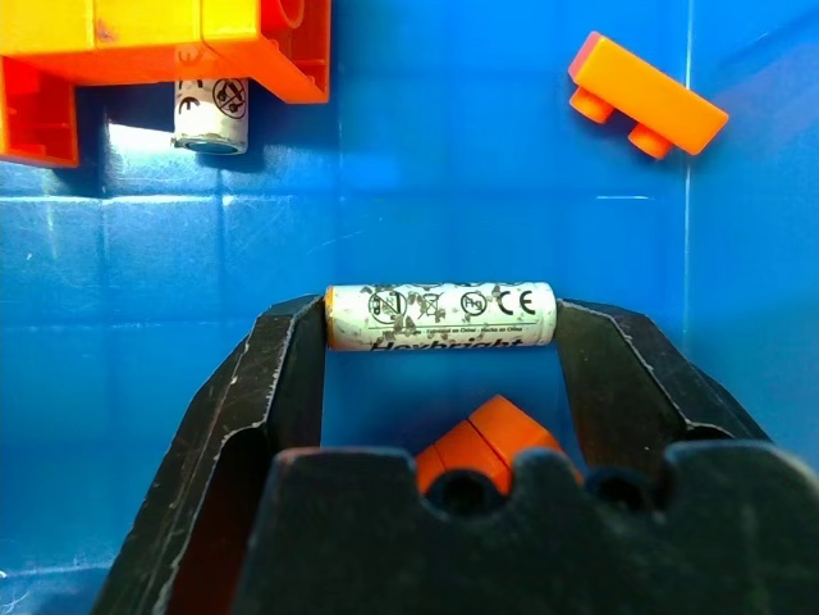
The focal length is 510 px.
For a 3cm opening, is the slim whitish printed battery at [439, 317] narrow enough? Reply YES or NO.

YES

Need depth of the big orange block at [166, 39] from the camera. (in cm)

7.8

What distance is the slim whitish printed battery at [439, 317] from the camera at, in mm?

104

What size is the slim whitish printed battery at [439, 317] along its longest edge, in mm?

49

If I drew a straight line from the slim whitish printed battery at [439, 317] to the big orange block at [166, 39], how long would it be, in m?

0.068

